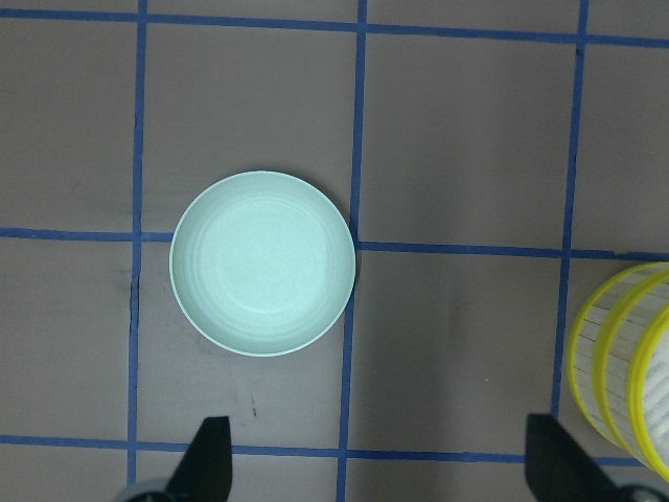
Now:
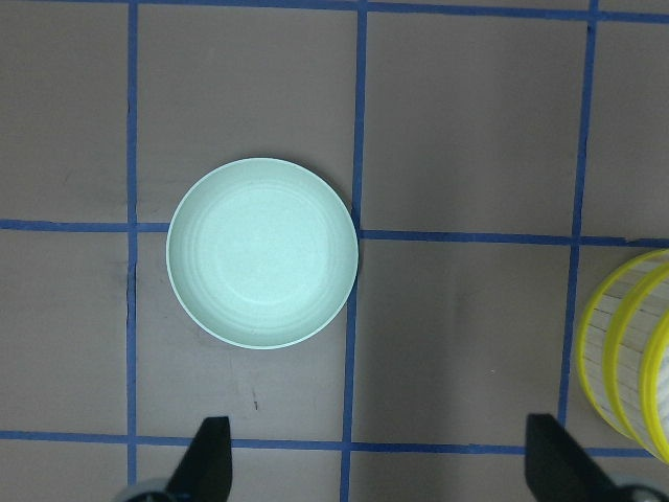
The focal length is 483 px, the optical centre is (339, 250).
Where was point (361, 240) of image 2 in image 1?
[358, 251]
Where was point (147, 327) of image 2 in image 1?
[150, 335]
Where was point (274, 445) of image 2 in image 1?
[272, 451]
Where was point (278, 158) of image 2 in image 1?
[279, 171]
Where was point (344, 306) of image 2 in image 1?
[342, 315]
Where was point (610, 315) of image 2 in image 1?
[599, 325]
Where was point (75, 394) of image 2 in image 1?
[77, 400]
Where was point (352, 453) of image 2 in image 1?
[349, 460]
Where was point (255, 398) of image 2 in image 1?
[254, 405]
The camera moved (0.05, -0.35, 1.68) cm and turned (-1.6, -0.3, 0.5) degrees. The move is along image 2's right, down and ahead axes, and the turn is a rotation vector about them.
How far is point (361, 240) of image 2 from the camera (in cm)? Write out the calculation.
In image 1: (358, 251)
Lens distortion: small
Without the rotation = (358, 251) rotated by (1.6, 0.3, -0.5) degrees = (360, 237)
Parallax in y = 237 − 240 = -3 px, too small to triangulate
Depth ≈ 53.1 cm
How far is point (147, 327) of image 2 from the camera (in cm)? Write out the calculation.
In image 1: (150, 335)
Lens distortion: small
Without the rotation = (150, 335) rotated by (1.6, 0.3, -0.5) degrees = (154, 323)
Parallax in x = 154 − 147 = 7 px, too small to triangulate
Depth ≈ 53.6 cm
